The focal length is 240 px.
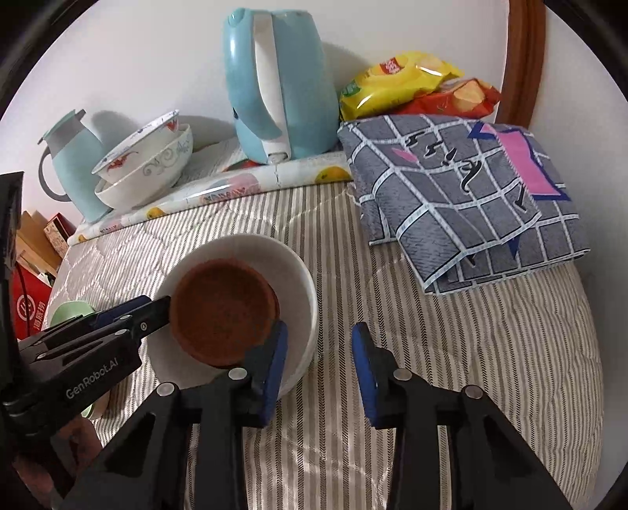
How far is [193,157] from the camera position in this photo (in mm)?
367

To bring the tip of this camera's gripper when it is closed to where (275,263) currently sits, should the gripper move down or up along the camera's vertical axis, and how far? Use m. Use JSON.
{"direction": "up", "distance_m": 0.040}

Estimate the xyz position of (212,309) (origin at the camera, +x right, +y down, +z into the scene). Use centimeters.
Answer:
(-7.2, 2.8, 14.9)

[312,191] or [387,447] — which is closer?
[387,447]

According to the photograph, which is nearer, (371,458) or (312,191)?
(371,458)

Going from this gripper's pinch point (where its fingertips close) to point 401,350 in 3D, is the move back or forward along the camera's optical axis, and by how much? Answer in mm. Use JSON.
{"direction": "forward", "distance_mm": 35}

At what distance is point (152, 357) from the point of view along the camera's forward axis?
0.400 feet

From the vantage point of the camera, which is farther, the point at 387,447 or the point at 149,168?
the point at 149,168

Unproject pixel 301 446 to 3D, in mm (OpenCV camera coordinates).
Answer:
(-13, 127, 137)

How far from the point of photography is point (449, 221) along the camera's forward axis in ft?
0.482

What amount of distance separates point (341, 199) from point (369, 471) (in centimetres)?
25.3

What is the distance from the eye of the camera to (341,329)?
18.1 cm

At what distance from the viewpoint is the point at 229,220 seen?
260 mm

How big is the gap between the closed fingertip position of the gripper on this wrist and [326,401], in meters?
0.064

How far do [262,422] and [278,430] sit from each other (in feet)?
0.354

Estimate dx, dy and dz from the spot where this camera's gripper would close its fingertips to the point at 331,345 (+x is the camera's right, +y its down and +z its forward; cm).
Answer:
(0.8, 2.2, 4.6)

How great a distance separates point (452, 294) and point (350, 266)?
3.65 inches

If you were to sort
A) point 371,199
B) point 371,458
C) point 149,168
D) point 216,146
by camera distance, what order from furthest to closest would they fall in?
point 216,146 → point 149,168 → point 371,199 → point 371,458

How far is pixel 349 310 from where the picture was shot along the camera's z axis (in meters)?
0.188

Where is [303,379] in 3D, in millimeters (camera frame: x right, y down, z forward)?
(-12, 82, 164)

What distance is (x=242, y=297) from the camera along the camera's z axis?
15.5 centimetres

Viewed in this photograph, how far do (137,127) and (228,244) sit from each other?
0.430 meters

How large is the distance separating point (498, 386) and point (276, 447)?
0.580ft

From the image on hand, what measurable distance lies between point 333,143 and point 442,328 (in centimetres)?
25.4

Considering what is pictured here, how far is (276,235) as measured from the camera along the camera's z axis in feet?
0.782

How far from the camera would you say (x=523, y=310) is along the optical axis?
0.160 m

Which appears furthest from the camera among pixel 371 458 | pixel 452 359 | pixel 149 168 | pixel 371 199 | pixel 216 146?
pixel 216 146
